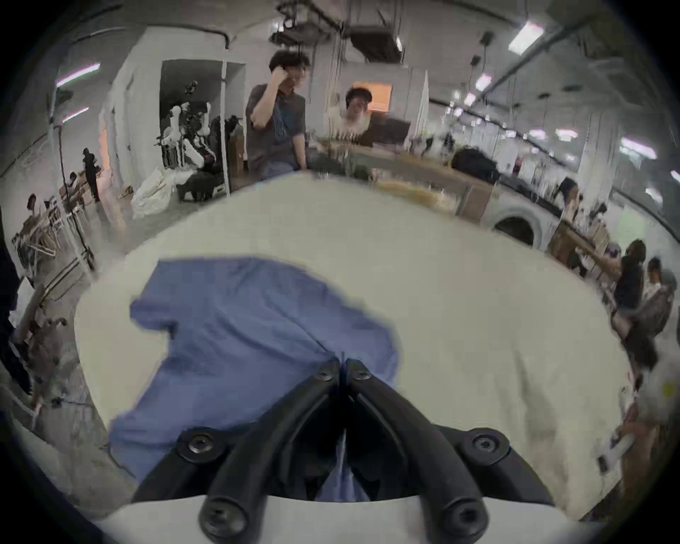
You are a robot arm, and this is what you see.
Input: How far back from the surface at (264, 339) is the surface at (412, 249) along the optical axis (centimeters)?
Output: Estimated 24 centimeters.
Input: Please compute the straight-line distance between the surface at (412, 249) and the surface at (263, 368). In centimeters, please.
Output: I'd say 42 centimeters.
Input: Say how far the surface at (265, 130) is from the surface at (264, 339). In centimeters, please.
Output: That's roughly 124 centimeters.
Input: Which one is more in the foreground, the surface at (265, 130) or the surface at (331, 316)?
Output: The surface at (331, 316) sits closer.
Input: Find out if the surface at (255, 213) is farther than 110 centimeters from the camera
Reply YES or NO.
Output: NO.
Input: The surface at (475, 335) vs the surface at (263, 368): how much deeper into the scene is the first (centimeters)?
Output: 8 centimeters.
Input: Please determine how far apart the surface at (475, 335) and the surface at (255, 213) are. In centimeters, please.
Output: roughly 58 centimeters
